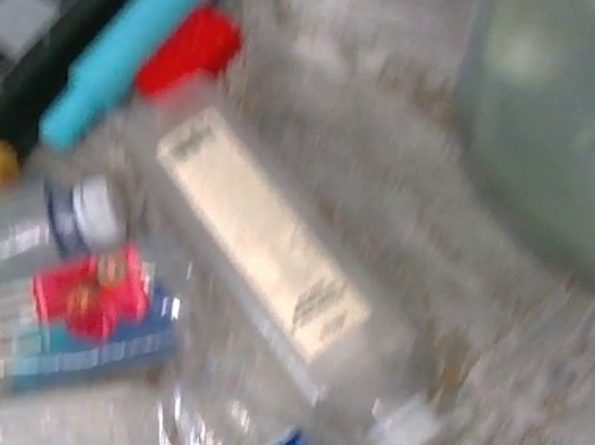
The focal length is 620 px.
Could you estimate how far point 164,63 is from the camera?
360mm

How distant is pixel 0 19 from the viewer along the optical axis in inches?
13.92

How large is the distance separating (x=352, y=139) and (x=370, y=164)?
0.74 inches

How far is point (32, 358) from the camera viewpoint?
0.26 metres

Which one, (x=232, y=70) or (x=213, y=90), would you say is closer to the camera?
(x=213, y=90)

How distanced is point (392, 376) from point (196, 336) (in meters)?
0.11

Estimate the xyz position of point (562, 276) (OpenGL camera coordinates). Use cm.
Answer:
(13.2, -2.8, -31.7)

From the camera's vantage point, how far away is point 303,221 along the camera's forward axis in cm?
27.4

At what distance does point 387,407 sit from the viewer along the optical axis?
25.4 centimetres

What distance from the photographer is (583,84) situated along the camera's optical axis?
198 mm

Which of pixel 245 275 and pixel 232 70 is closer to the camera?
pixel 245 275

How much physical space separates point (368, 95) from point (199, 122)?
11.5 cm

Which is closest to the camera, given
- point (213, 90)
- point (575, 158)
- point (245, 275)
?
point (575, 158)

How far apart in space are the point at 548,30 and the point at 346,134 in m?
0.16

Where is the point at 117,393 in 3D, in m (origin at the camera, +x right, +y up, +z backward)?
(-0.076, -0.072, -0.251)

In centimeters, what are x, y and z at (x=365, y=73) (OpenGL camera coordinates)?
(3.9, 8.7, -37.3)

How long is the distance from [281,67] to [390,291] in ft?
0.50

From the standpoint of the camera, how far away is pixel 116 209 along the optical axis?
0.31 meters

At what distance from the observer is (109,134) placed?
36.6 cm

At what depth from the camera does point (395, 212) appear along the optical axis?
33.6 centimetres

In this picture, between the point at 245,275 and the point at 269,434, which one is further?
the point at 269,434

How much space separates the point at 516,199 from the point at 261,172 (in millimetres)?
119

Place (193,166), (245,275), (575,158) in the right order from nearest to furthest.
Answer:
(575,158), (245,275), (193,166)
